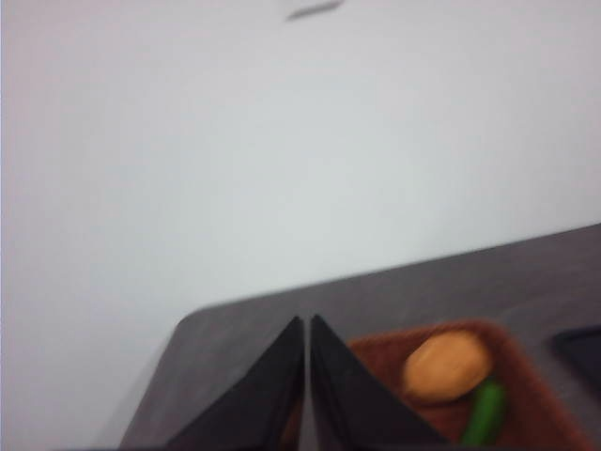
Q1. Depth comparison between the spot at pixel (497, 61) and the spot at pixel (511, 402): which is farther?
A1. the spot at pixel (497, 61)

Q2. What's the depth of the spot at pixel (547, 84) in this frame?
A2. ~28.7 inches

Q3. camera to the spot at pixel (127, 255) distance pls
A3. ~30.0 inches

